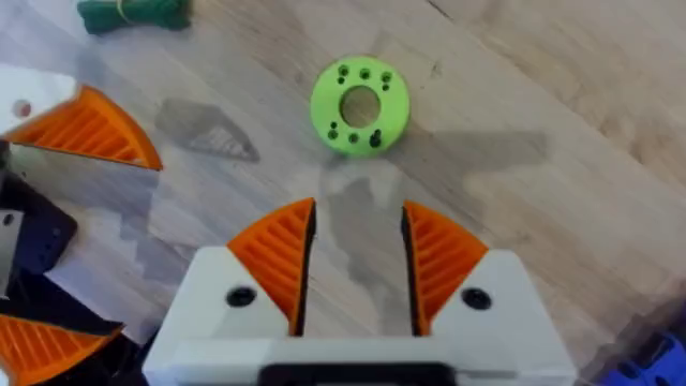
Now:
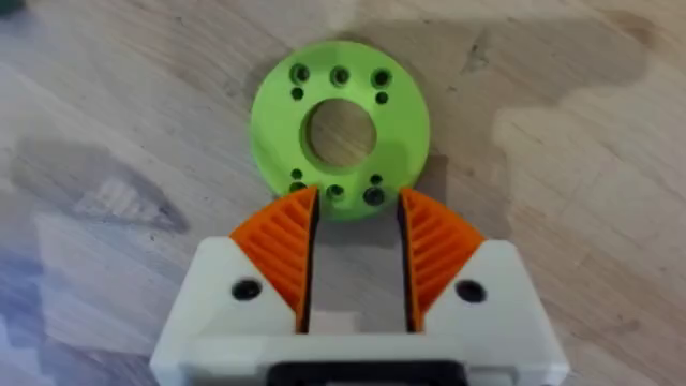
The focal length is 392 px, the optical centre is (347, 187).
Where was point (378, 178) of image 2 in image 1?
[379, 131]
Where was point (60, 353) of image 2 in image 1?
[156, 246]
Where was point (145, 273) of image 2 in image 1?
[226, 190]
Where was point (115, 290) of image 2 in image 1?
[204, 200]
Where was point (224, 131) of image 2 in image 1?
[291, 102]
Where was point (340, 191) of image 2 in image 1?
[356, 138]
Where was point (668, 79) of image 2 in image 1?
[537, 92]
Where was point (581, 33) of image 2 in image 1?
[491, 64]
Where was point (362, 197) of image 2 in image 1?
[370, 141]
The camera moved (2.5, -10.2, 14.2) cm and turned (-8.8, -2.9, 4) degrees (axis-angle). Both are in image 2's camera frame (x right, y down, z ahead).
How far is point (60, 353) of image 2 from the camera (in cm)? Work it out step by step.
Same point in image 1: (156, 246)
Lens distortion: small
Corrected for the turn = (156, 246) rotated by (8.8, 2.9, -4) degrees = (185, 197)
Parallax in y = 197 - 353 = -156 px
Pixels from centre = 197 - 187 = 10 px
Depth = (focal length × move down - pixels from centre × move ahead) / parallax = (392 × (-10.2) - 10 × 14.2) / (-156) = (-3998.4 - 142) / (-156) = -4140.4 / (-156) = 26.5 cm
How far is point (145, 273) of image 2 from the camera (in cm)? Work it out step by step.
Same point in image 1: (226, 190)
Lens distortion: small
Corrected for the turn = (226, 190) rotated by (8.8, 2.9, -4) degrees = (245, 138)
Parallax in y = 138 - 273 = -135 px
Pixels from centre = 138 - 187 = -49 px
Depth = (focal length × move down - pixels from centre × move ahead) / parallax = (392 × (-10.2) - (-49) × 14.2) / (-135) = (-3998.4 - (-695.8)) / (-135) = -3302.6 / (-135) = 24.5 cm
